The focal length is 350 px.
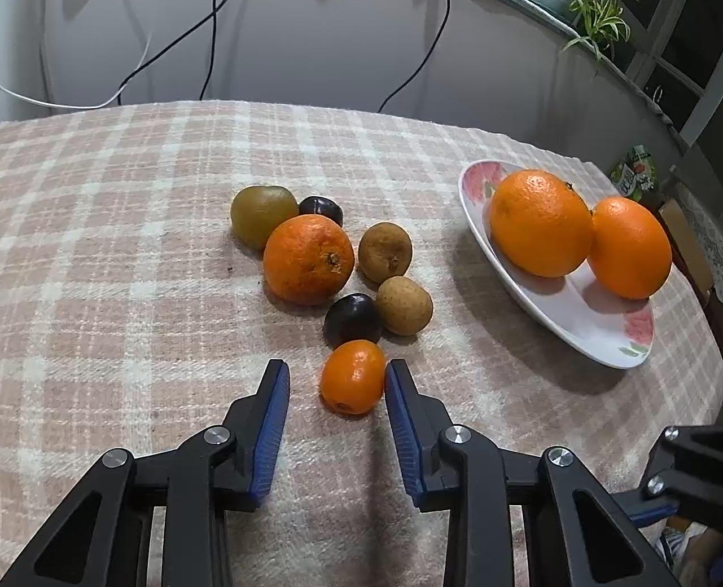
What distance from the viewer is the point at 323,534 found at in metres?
0.098

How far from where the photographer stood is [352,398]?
0.382ft

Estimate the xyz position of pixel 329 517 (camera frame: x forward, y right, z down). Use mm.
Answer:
(103, -10, 78)

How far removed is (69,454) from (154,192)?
0.472 feet

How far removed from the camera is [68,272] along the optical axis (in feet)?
0.396

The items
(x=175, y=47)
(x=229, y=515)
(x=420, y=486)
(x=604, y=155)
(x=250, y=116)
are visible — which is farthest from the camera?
(x=604, y=155)

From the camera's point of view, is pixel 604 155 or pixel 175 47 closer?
pixel 175 47

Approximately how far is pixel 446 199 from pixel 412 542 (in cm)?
21.6

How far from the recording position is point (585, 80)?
0.471 m

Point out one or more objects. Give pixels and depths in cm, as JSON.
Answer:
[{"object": "plate", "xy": [559, 312], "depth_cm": 19.8}, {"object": "small kumquat", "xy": [351, 377], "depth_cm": 11.7}]

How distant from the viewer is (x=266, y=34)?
0.322 m

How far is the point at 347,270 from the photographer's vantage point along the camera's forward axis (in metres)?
0.145

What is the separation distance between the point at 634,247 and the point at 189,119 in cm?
32.2

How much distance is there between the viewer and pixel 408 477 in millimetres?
74

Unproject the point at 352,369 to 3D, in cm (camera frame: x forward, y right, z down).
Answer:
(11.8, -0.3, 2.6)

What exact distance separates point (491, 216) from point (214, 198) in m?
0.163

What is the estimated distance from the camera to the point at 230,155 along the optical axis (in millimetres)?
200

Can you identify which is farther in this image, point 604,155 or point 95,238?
point 604,155
